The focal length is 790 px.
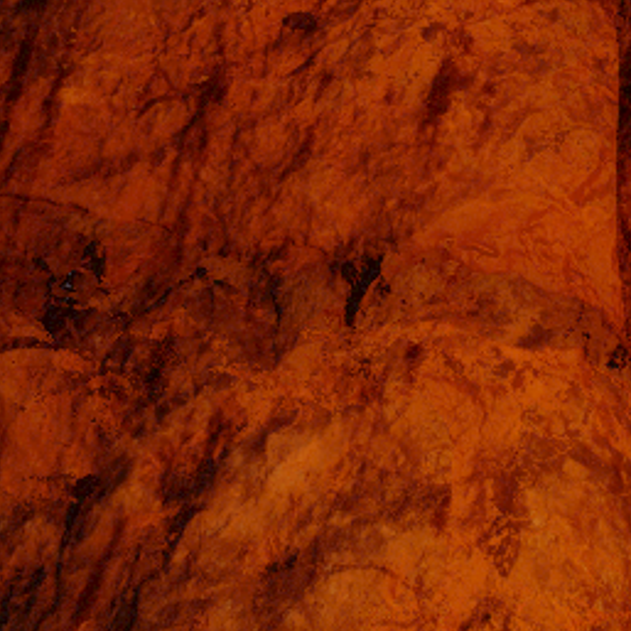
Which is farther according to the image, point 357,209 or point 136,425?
point 136,425

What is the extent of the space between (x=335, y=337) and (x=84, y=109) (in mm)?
612

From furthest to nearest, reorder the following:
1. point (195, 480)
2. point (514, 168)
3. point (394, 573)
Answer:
point (195, 480) > point (514, 168) > point (394, 573)

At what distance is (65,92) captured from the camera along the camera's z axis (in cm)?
146

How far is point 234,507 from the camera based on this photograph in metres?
1.23

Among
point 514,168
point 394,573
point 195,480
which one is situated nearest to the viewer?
point 394,573

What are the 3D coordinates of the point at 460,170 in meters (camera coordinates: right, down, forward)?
(0.23, -0.23, 1.19)

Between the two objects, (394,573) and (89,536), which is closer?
(394,573)

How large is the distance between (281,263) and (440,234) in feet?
0.86

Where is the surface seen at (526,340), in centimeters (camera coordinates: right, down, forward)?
(32, 4, 114)

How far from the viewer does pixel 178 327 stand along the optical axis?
1349 mm

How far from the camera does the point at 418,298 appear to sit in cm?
118

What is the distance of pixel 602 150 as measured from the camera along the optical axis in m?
1.23

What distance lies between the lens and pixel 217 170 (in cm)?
135

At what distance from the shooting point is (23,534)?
54.0 inches

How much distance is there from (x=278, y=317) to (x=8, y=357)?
46 centimetres

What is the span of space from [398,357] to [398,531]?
0.78 ft

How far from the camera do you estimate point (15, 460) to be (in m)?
1.41

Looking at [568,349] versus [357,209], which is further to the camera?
[357,209]

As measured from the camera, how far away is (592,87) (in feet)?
4.05

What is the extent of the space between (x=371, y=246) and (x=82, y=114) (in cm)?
58

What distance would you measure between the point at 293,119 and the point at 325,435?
512mm

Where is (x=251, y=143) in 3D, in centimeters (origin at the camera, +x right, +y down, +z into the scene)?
(-10, -29, 134)
